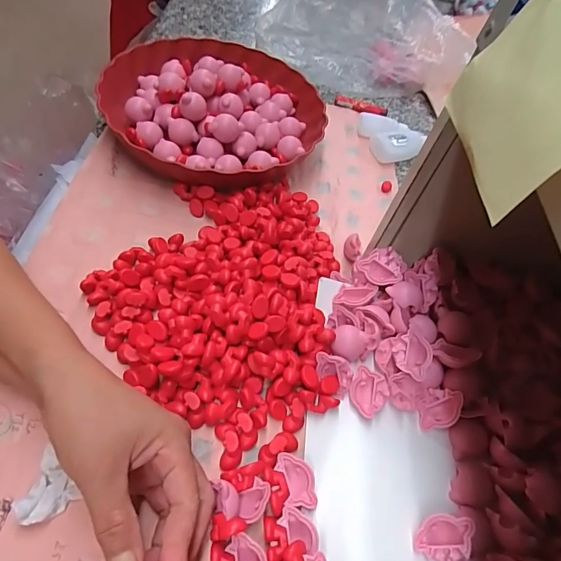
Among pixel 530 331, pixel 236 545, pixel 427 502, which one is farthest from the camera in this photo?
pixel 530 331

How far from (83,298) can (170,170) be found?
147 millimetres

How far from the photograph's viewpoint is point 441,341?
331 mm

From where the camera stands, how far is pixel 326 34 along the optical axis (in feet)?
2.093

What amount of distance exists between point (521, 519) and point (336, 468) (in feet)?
0.408

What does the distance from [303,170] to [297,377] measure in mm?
268

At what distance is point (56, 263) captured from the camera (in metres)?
0.355

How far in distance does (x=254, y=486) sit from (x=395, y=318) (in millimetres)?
166

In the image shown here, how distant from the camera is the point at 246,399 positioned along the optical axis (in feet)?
1.020

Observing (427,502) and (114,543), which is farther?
(427,502)

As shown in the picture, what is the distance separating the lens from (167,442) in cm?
23.8

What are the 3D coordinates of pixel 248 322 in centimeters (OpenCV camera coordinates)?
(-2.5, 3.2, 31.6)

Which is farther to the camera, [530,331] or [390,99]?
[390,99]

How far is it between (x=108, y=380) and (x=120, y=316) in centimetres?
9.1

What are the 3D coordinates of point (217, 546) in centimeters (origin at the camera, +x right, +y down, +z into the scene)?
(-3.9, 16.4, 25.2)

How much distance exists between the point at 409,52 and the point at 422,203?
0.376 m

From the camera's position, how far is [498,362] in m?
0.331

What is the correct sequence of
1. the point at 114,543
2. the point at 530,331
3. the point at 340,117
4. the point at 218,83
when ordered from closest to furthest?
the point at 114,543 < the point at 530,331 < the point at 218,83 < the point at 340,117

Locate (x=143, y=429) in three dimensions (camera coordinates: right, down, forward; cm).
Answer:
(-7.9, 8.5, 23.5)

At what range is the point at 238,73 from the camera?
0.491 m

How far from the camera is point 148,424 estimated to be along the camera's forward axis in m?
0.238

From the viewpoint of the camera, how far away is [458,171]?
0.303 meters

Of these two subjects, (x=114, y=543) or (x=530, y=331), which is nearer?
(x=114, y=543)
